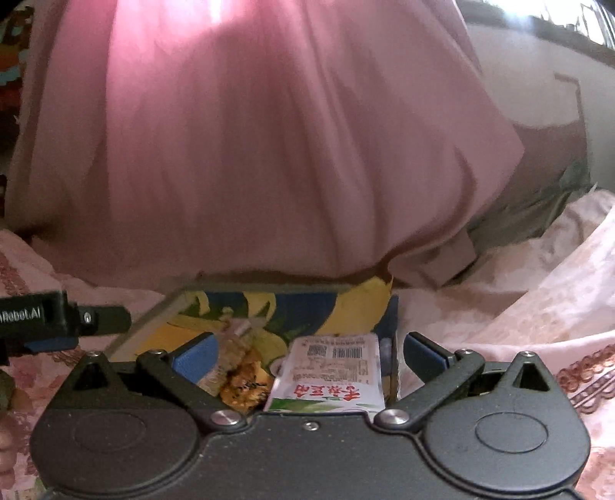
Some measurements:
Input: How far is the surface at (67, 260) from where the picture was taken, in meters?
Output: 0.687
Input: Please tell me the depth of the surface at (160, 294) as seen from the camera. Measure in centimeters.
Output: 48.3
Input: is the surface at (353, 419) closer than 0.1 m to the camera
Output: Yep
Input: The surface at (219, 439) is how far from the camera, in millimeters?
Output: 49
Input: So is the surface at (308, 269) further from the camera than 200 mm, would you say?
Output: Yep
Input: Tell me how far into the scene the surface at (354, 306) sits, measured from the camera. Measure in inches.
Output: 15.4
